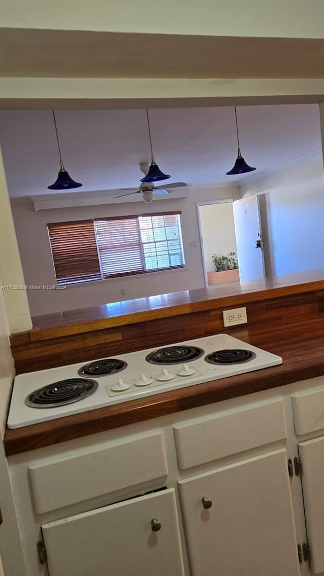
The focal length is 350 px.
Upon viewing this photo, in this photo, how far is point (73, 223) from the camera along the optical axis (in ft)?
20.7

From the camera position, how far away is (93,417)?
920mm

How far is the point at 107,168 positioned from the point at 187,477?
165 inches

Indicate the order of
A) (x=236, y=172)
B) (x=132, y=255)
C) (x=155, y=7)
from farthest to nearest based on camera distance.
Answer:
1. (x=132, y=255)
2. (x=236, y=172)
3. (x=155, y=7)

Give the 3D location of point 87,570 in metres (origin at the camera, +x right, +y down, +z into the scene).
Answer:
(-0.20, 0.75, 0.92)

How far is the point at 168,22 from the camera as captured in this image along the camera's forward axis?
1052mm

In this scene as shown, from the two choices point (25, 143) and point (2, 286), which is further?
point (25, 143)

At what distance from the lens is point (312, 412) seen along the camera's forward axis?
111 centimetres

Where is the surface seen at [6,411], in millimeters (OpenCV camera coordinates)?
(-438, 348, 972)

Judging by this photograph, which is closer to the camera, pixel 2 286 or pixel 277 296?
pixel 2 286

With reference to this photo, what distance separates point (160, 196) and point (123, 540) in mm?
6172

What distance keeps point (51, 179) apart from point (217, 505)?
463cm

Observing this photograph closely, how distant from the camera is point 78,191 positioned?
599 cm

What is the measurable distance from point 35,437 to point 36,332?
1.82ft

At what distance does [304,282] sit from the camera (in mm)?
1785

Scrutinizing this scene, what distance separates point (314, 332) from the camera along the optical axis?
1453 mm

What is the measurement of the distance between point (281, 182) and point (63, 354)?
5561 mm

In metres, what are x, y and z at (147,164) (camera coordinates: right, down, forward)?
(-0.19, -1.57, 4.40)

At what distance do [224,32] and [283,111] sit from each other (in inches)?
90.1

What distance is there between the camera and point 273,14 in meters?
1.15

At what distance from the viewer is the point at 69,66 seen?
1177mm

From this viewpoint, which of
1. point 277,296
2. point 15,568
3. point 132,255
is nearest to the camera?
point 15,568

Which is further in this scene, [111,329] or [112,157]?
[112,157]
